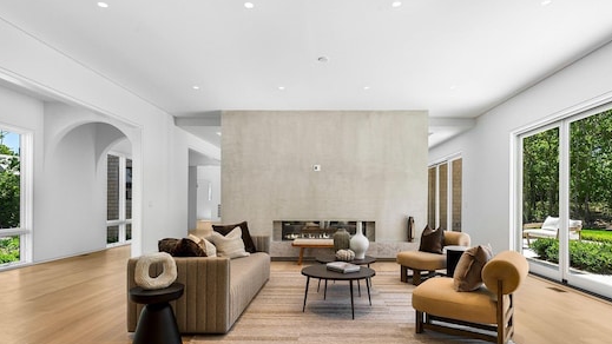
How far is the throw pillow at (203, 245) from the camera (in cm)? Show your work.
Edge pixels: (192, 234), (215, 257)
Real size ~ 34.5 cm
Apparent size = sqrt((215 - 192)**2 + (257 - 234)**2) = 33 px
Focal length ~ 340 px
Distance from the camera = focal length * real size / apparent size = 340 * 34.5 / 33 = 355.5 cm
